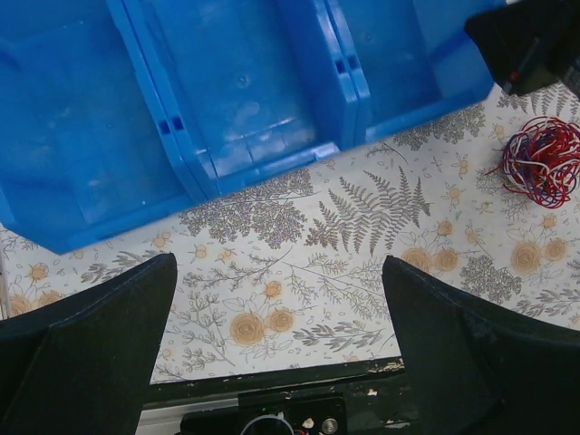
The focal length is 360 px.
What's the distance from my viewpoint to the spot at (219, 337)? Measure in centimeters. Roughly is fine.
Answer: 42 cm or so.
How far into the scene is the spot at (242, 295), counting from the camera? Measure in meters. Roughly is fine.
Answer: Roughly 0.41 m from the viewpoint.
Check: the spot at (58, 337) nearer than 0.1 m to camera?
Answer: Yes
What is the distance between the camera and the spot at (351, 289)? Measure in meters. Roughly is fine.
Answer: Somewhere near 0.43 m.
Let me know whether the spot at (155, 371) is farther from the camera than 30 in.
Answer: No
